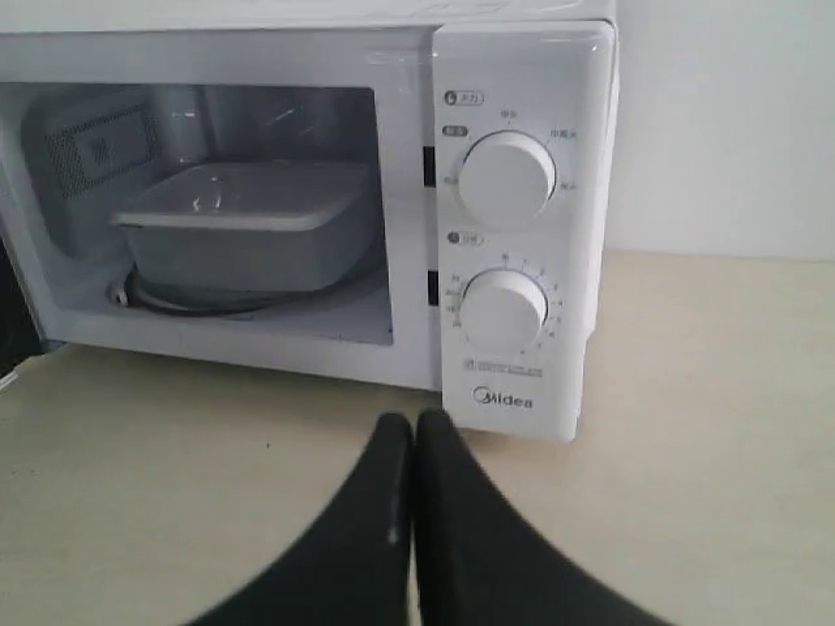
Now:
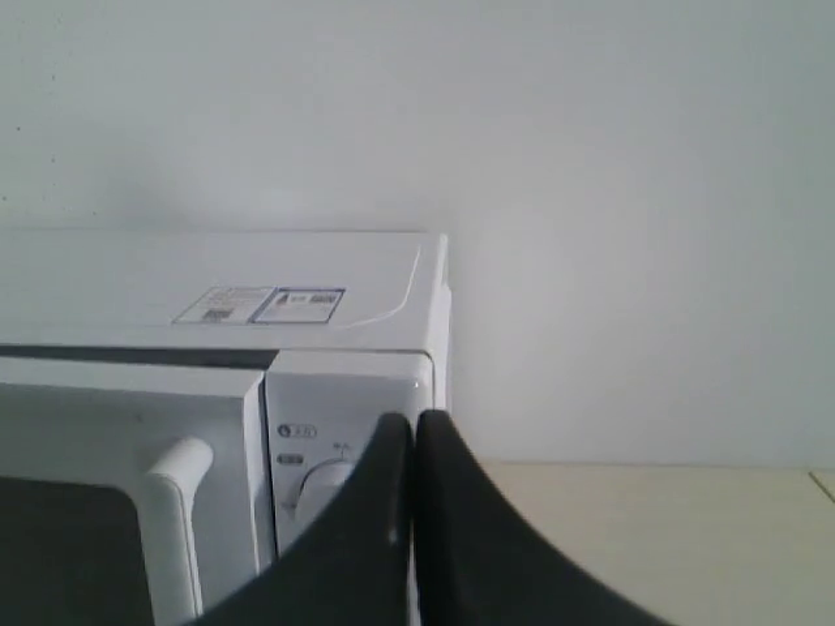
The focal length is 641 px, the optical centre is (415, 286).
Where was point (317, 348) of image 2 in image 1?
[487, 20]
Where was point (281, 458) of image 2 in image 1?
[445, 129]
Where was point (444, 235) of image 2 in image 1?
out of view
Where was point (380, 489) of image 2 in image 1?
on the gripper
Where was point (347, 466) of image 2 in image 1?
[515, 134]
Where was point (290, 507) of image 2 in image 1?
[453, 183]
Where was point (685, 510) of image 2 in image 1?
out of view
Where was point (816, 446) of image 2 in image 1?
out of view
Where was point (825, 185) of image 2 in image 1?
out of view
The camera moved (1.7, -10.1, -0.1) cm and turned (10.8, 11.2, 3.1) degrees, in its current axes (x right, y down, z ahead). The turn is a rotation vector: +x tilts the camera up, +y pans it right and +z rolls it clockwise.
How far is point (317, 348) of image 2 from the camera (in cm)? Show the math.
In image 1: (487, 20)
Lens distortion: small
Corrected for the turn = (487, 20) rotated by (-10.8, -11.2, -3.1) degrees = (350, 153)
Disparity in y = 153 - 348 = -195 px
Pixels from centre = 153 - 286 = -133 px
Depth = (focal length · move down - pixels from centre · move ahead) / disparity = (641 · (-10.1) - (-133) · (-0.1)) / (-195) = (-6474.1 - 13.3) / (-195) = -6487.4 / (-195) = 33.3 cm
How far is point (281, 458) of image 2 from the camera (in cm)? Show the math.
In image 1: (445, 129)
Lens distortion: small
Corrected for the turn = (445, 129) rotated by (-10.8, -11.2, -3.1) degrees = (314, 254)
Disparity in y = 254 - 458 = -204 px
Pixels from centre = 254 - 286 = -32 px
Depth = (focal length · move down - pixels from centre · move ahead) / disparity = (641 · (-10.1) - (-32) · (-0.1)) / (-204) = (-6474.1 - 3.2) / (-204) = -6477.3 / (-204) = 31.8 cm
